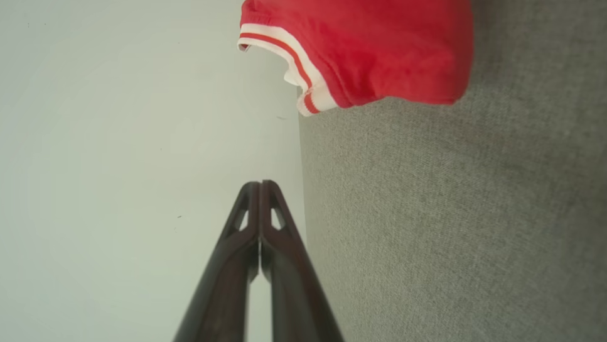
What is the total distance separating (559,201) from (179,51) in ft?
1.736

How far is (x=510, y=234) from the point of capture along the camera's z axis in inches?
4.65

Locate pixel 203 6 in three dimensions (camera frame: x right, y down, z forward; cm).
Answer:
(-16.0, -26.2, 48.5)

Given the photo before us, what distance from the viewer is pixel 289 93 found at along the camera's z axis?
0.557 metres

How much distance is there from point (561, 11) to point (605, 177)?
4.9 centimetres

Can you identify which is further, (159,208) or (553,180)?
(159,208)

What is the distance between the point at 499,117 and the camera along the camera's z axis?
0.384ft

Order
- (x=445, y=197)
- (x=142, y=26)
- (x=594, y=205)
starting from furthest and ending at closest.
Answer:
(x=142, y=26) > (x=445, y=197) > (x=594, y=205)

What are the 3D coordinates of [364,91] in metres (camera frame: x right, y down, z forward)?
(0.023, -0.031, 0.125)

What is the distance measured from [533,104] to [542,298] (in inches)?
2.56

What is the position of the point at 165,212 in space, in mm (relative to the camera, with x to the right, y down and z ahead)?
(-264, 79, 563)

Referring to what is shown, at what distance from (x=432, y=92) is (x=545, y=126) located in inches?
1.40

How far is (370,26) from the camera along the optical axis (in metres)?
0.111

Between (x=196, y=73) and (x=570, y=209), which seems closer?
(x=570, y=209)

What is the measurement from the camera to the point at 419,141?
0.159 metres

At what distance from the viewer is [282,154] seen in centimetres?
59.7

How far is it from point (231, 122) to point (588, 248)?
51.6cm

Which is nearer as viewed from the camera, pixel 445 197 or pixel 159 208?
pixel 445 197

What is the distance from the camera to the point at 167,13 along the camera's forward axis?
1.571 ft

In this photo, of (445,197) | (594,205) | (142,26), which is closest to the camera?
(594,205)

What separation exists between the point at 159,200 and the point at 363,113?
1.552 ft

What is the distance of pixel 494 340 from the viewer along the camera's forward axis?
0.127 m

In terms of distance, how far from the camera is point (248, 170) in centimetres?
59.0
